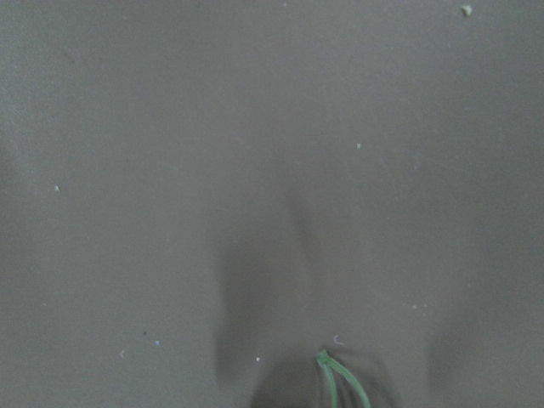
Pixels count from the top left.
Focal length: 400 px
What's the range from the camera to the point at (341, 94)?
Roughly 6.3 in.
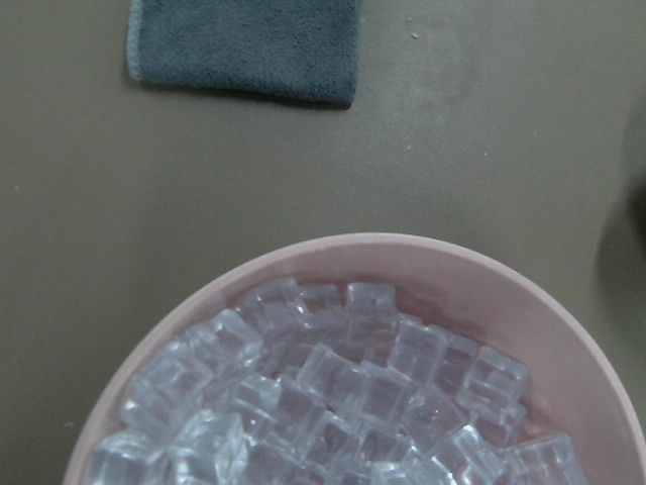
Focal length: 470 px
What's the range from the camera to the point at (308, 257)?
Roughly 6.8 in.
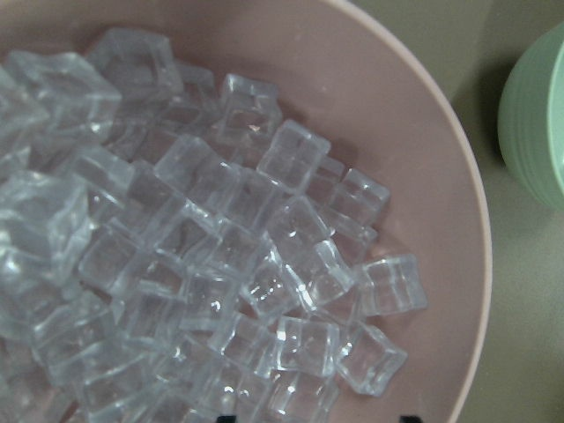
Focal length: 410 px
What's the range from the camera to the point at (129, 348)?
Roughly 5.8 in.
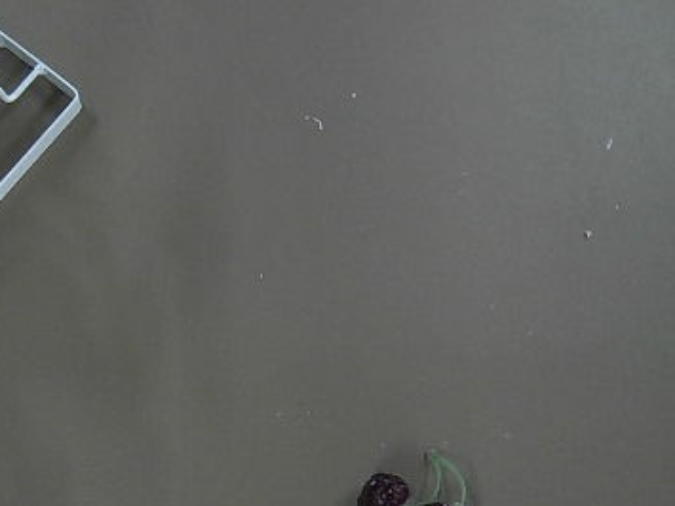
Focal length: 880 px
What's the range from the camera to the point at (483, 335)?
Roughly 18.8 in.
